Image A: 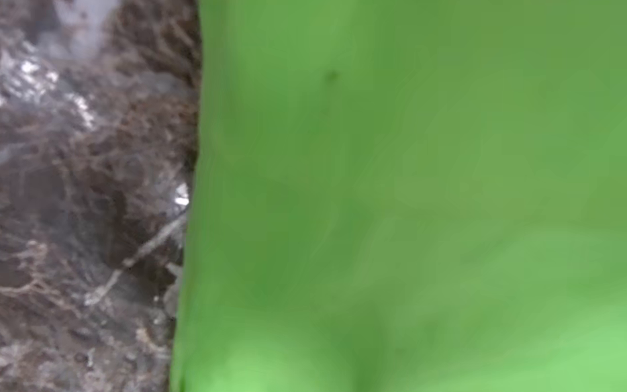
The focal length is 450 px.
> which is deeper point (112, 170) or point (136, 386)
point (136, 386)
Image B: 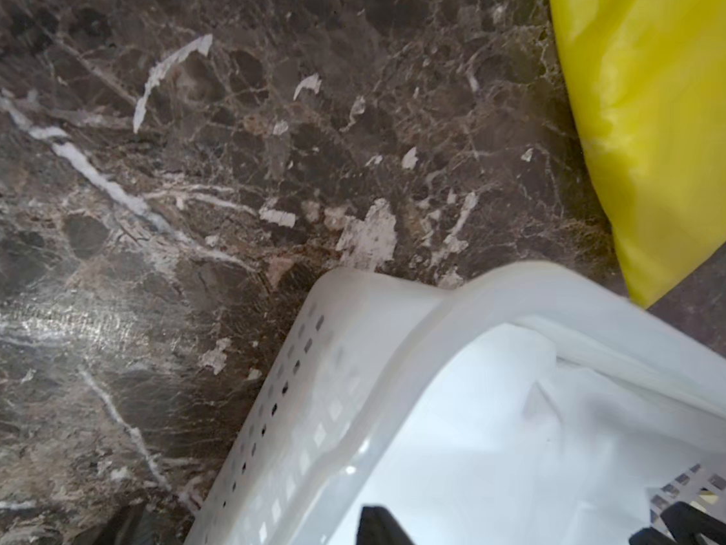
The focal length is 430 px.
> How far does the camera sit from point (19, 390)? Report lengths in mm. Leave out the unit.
153
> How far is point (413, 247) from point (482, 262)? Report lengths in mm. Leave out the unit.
51
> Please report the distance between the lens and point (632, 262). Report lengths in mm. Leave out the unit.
305
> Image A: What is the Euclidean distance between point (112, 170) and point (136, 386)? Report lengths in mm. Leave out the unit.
65
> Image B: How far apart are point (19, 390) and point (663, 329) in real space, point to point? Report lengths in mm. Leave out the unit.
235
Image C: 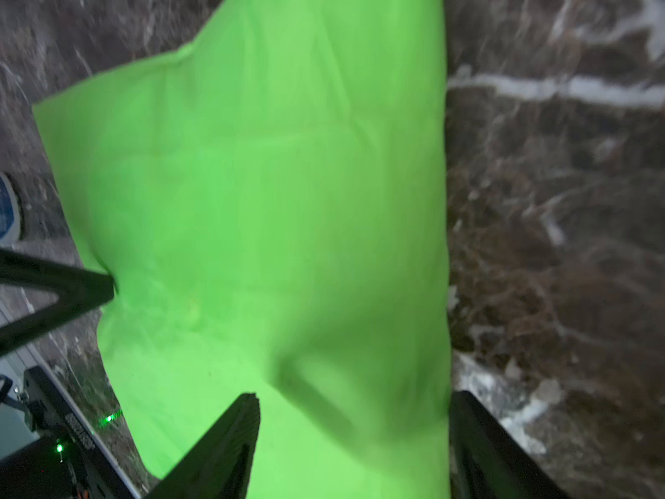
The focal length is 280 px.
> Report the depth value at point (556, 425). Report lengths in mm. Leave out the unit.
97
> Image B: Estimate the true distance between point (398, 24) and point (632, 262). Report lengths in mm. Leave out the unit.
202
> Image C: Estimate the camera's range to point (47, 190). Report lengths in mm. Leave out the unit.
256
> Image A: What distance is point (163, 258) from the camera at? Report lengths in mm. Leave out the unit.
97
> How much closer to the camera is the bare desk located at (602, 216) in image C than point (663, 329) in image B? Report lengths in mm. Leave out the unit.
80
